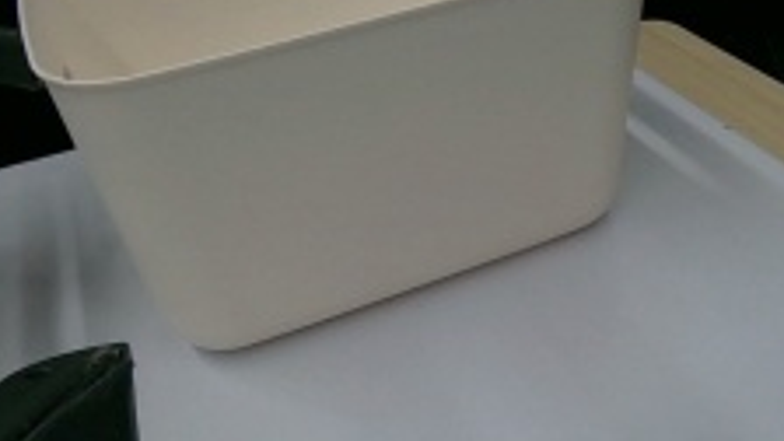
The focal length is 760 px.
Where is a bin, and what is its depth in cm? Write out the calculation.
Pixel: (341, 103)
Edges: (84, 158), (635, 36)
Apparent size = sqrt((635 - 84)^2 + (158 - 36)^2) = 564 px
Real size: about 23.4 cm
Depth = focal length * real size / apparent size = 760 * 23.4 / 564 = 31.5 cm
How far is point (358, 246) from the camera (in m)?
0.343
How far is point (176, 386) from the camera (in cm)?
35.7
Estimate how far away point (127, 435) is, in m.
0.080
